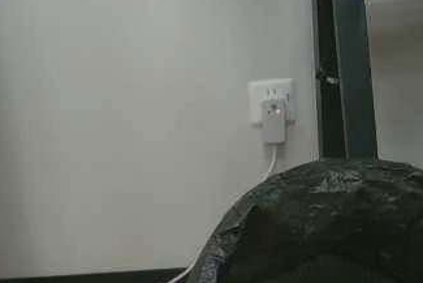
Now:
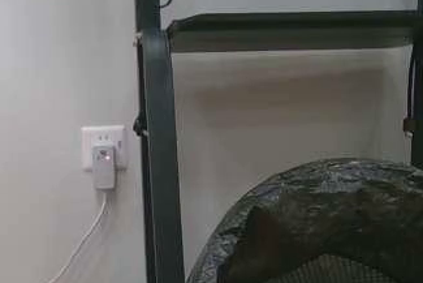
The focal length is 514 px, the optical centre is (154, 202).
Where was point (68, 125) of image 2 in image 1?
[236, 82]
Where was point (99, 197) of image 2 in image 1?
[268, 152]
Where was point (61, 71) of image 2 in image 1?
[229, 27]
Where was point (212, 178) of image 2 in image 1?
[387, 127]
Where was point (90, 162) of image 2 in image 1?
[259, 117]
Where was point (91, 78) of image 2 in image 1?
[259, 32]
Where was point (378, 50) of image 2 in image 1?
out of view
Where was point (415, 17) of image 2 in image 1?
out of view
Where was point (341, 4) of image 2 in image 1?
out of view
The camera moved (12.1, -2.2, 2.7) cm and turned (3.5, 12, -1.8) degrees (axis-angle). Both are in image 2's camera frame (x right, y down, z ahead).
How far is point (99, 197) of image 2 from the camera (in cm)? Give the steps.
Same point in image 1: (268, 152)
Lens distortion: small
With the camera's turn undone = (268, 152) rotated by (-3.5, -12, 1.8) degrees = (159, 186)
Disparity in x = 159 - 99 = 60 px
Pixels from centre = 159 - 154 = 5 px
Depth = (focal length * move right - pixels from centre * move ahead) / disparity = (514 * 12.1 - 5 * 2.7) / 60 = (6219.4 - 13.5) / 60 = 6205.9 / 60 = 103.4 cm
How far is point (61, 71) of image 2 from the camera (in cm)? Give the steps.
Same point in image 1: (229, 27)
Lens distortion: small
With the camera's turn undone = (229, 27) rotated by (-3.5, -12, 1.8) degrees = (125, 64)
Disparity in x = 125 - 61 = 64 px
Pixels from centre = 125 - 154 = -29 px
Depth = (focal length * move right - pixels from centre * move ahead) / disparity = (514 * 12.1 - (-29) * 2.7) / 64 = (6219.4 - (-78.3)) / 64 = 6297.7 / 64 = 98.4 cm
